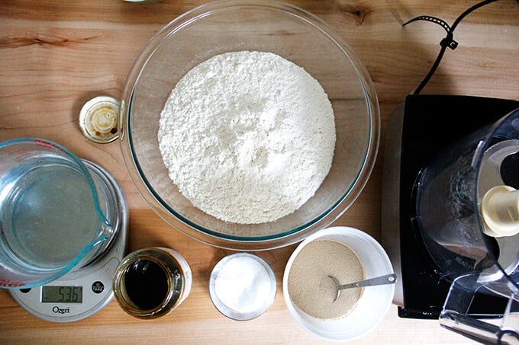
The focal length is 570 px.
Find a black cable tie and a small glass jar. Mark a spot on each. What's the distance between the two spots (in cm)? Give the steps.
Black cable tie: pixel (443, 24), depth ≈ 73.3 cm
Small glass jar: pixel (152, 282), depth ≈ 68.6 cm
Gap across the image ≈ 49.2 cm
Depth gap = 73.3 - 68.6 = 4.7 cm
Total distance = sqrt(gap across the image^2 + depth gap^2) = sqrt(49.2^2 + 4.7^2) = 49.4 cm
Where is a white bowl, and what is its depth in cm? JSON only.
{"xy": [369, 297], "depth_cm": 70.4}
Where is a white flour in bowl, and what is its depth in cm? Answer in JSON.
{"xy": [248, 136], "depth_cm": 67.5}
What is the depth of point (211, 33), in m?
0.74
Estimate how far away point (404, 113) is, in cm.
67.6
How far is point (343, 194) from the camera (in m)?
0.69
